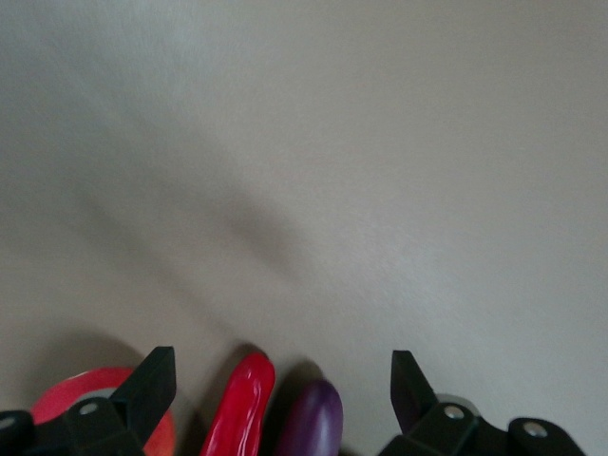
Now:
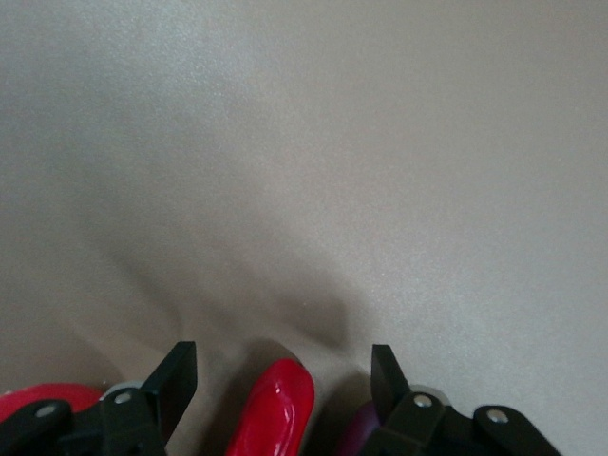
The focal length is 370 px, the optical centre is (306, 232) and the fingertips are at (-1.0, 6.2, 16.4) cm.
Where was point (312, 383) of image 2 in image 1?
[273, 372]
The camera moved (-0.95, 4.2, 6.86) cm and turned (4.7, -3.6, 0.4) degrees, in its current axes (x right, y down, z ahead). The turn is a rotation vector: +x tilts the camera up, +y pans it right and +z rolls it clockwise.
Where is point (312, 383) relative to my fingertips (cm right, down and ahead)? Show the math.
Same point in image 1: (273, 372)
Lens distortion: small
Corrected for the turn = (273, 372) rotated by (-4.7, 3.6, -0.4) degrees = (297, 407)
Shift in y = 407 - 383 = 24 px
Pixels from centre = 407 - 232 = 175 px
Depth = (focal length * move down - pixels from centre * move ahead) / shift = (370 * 4.2 - 175 * 6.86) / 24 = (1554 - 1200.5) / 24 = 353.5 / 24 = 14.7 cm
Right of the camera = (x - centre x) * depth / focal length = (312 - 306) * 14.7 / 370 = 0.2 cm
Down from the camera = (y - centre y) * depth / focal length = (383 - 232) * 14.7 / 370 = 6.0 cm
Offset = (right, down, depth) - fingertips = (0.2, 6.0, 14.7) - (-1.0, 6.2, 16.4) = (1.2, -0.2, -1.7) cm
Would the fingertips close on that exact spot? yes
